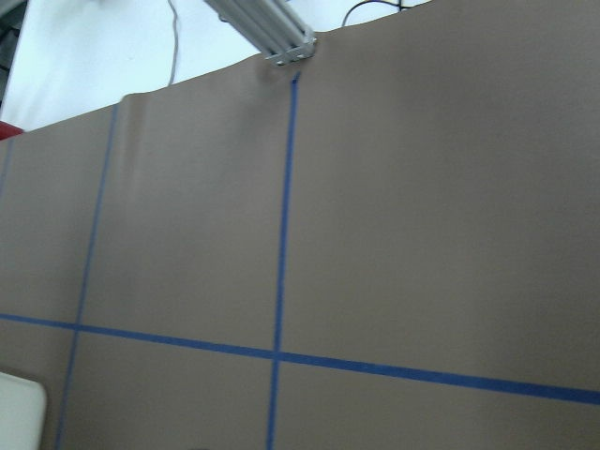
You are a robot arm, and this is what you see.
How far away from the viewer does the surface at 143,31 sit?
Estimated at 106.8 cm.

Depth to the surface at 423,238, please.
About 44.3 cm from the camera.

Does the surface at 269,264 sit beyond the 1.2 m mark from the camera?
No

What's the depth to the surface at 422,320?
Roughly 42.4 cm.

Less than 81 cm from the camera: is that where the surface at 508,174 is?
Yes

